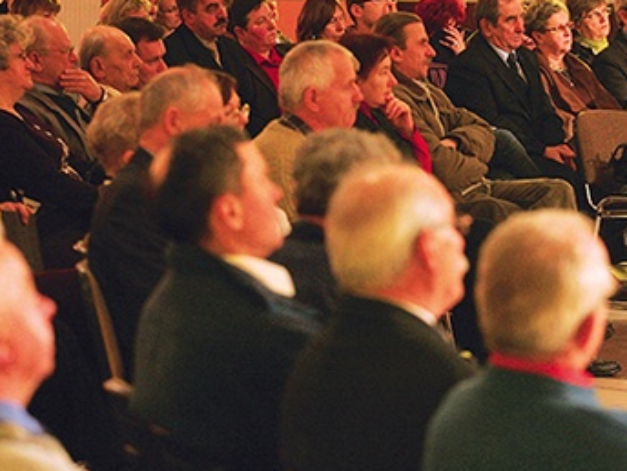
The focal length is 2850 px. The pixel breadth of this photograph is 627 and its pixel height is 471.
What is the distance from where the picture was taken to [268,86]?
38.9 ft

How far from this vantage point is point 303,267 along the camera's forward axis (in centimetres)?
585

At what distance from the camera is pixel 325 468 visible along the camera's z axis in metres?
4.21

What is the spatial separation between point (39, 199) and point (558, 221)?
499 centimetres

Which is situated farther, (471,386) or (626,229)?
(626,229)

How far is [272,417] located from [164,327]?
0.26 metres

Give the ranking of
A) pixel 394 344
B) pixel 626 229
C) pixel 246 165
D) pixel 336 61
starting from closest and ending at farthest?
pixel 394 344 → pixel 246 165 → pixel 336 61 → pixel 626 229

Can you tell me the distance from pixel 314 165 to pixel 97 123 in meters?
1.98

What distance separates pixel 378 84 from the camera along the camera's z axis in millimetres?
9882

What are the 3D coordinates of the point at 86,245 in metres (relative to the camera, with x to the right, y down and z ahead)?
(-0.54, 0.02, 6.80)

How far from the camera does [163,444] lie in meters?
4.42

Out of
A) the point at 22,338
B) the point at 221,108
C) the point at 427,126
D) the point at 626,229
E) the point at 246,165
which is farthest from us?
the point at 626,229

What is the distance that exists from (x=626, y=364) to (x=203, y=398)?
227 inches

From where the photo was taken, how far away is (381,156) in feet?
19.2

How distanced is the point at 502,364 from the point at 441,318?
193 inches

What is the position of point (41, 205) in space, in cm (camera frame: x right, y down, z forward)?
(-82, -9, 866)

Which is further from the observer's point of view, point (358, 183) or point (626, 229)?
point (626, 229)

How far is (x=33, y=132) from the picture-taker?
347 inches

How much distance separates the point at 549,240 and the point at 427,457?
0.35 metres

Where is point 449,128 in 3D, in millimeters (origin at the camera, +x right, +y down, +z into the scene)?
(553, -434, 11609)

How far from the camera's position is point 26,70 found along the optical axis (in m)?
9.08

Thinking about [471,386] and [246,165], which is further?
[246,165]

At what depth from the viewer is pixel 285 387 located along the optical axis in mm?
4569
